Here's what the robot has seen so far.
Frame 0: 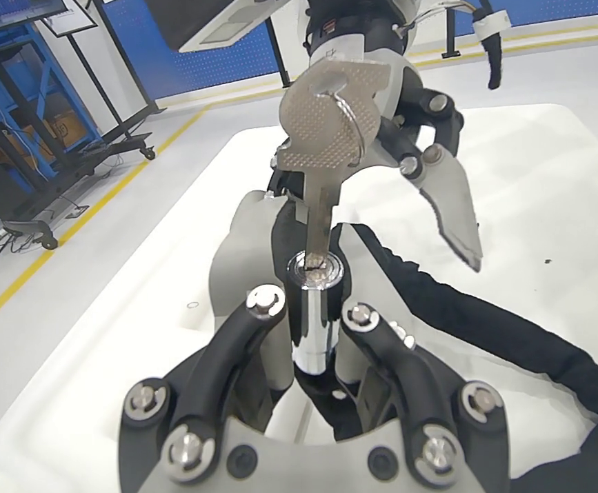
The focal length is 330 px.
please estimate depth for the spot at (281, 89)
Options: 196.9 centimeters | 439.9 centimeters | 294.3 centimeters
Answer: 294.3 centimeters
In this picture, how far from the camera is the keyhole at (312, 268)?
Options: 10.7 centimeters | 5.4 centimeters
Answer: 10.7 centimeters
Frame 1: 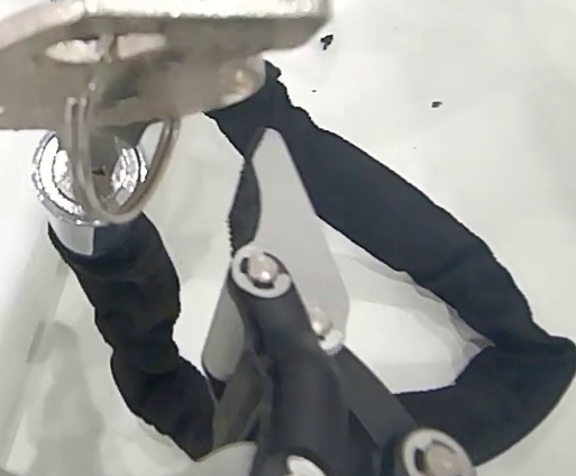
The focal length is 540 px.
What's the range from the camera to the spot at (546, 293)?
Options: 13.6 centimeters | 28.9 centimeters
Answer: 28.9 centimeters
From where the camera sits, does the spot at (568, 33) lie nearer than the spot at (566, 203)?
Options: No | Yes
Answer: No
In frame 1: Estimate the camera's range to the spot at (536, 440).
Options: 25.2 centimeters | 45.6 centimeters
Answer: 25.2 centimeters
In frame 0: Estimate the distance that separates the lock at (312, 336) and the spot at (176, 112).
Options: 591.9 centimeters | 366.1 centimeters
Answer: 366.1 centimeters
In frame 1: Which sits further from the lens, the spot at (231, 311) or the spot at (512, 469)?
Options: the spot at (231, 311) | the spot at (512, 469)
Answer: the spot at (512, 469)
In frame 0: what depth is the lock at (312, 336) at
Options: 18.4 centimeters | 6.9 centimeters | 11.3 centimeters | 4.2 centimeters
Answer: 11.3 centimeters
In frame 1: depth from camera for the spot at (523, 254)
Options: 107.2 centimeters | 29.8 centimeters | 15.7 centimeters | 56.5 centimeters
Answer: 29.8 centimeters
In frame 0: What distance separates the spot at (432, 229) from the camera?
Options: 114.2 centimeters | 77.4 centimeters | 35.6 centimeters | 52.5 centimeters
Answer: 35.6 centimeters
